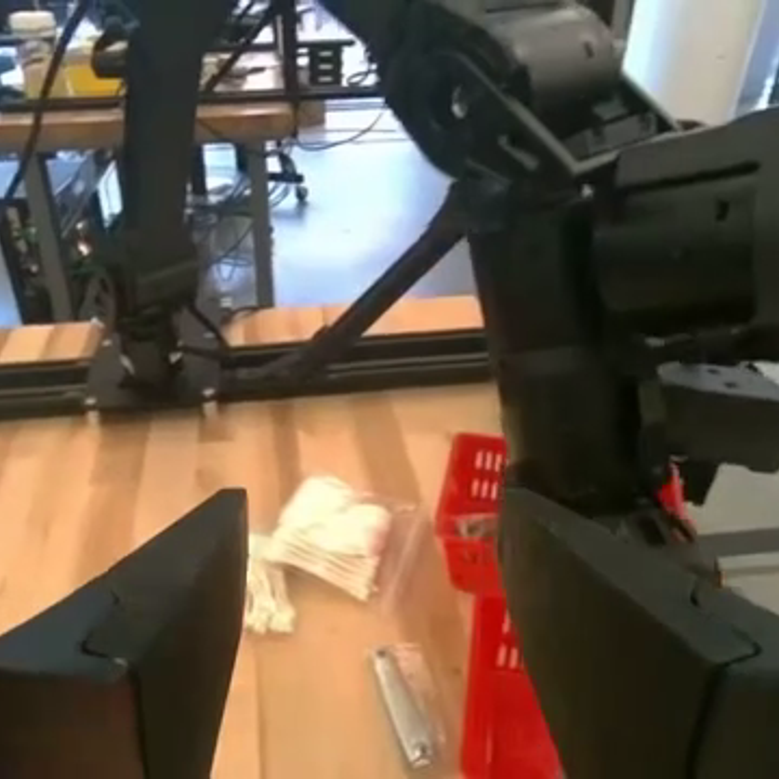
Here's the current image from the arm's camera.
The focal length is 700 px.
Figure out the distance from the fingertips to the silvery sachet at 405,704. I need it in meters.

~0.326 m

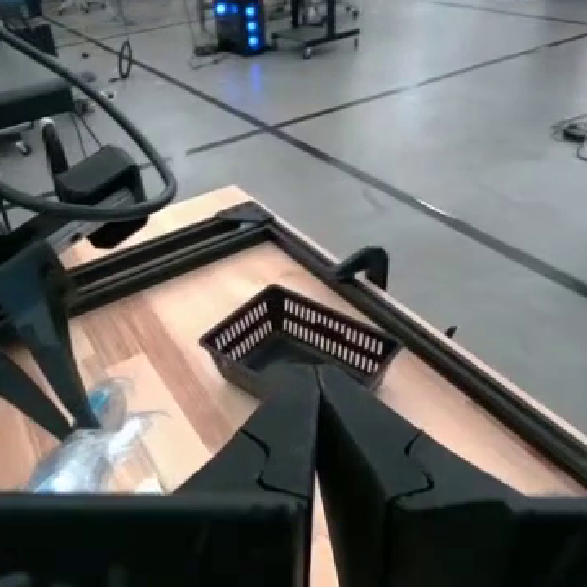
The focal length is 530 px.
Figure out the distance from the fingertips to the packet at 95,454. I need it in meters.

~0.139 m

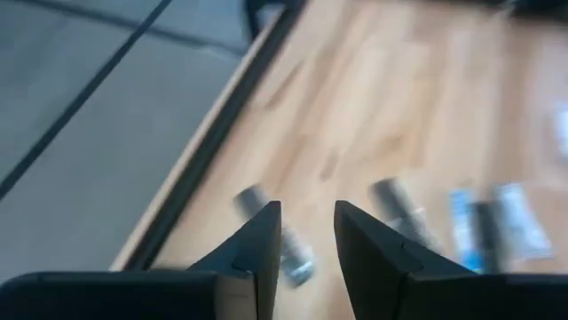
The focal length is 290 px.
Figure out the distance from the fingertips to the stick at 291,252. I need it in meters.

~0.226 m

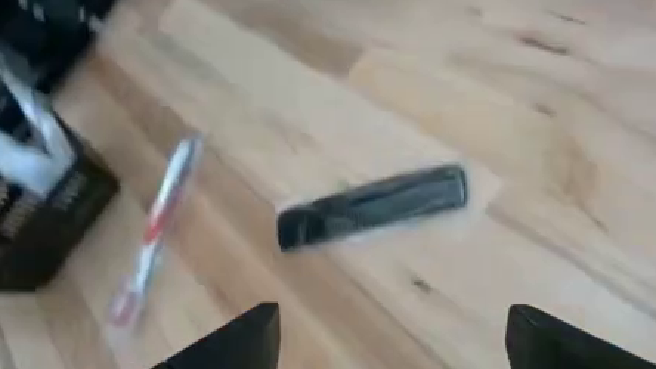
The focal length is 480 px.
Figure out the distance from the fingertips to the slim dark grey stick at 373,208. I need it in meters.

~0.191 m

